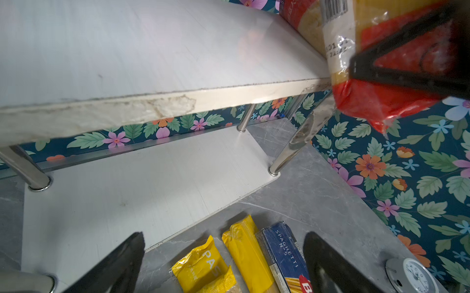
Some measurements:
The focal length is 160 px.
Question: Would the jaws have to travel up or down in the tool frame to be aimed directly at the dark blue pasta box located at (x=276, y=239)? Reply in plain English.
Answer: In gripper coordinates, the vertical direction toward the dark blue pasta box located at (x=276, y=239) is down.

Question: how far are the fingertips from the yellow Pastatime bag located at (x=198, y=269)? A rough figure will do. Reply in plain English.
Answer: 279 mm.

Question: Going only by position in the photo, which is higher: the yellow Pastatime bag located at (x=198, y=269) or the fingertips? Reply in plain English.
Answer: In the photo, the fingertips appear higher than the yellow Pastatime bag located at (x=198, y=269).

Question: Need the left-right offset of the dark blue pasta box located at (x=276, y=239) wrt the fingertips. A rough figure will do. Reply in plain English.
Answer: Close to 111 mm right.

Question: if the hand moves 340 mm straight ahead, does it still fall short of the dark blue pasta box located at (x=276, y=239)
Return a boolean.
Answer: false

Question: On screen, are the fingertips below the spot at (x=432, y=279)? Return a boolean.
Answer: False.

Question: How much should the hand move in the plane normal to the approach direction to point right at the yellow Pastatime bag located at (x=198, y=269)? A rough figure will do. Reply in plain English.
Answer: It's 49 mm left and 245 mm down in the gripper's frame.

